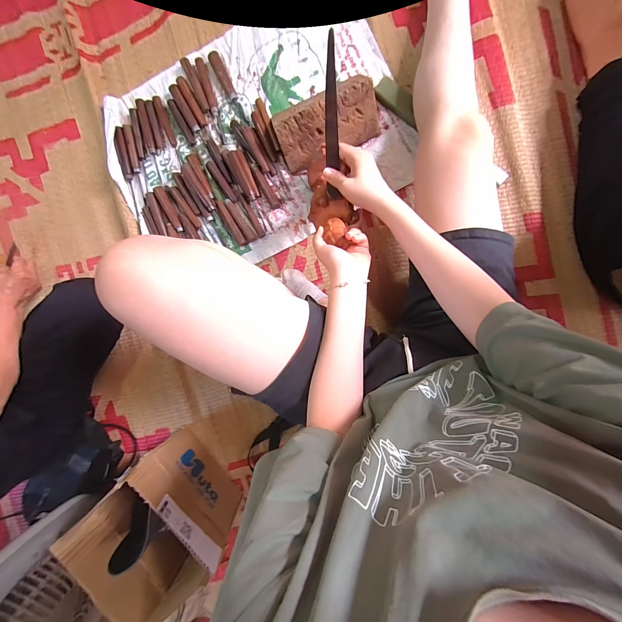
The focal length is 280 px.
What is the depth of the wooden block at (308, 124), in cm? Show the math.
Edge pixels: (279, 145), (376, 100)
Actual span ≈ 21.9 cm
Apparent span = √((376 − 279)² + (145 − 100)²) = 107 px
Distance = focal length × actual span / apparent span = 280 × 21.9 / 107 = 57.3 cm
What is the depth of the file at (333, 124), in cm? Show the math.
Edge pixels: (329, 29), (337, 200)
Actual span ≈ 23.9 cm
Apparent span = √((337 − 329)² + (200 − 29)²) = 171 px
Distance = focal length × actual span / apparent span = 280 × 23.9 / 171 = 39.1 cm
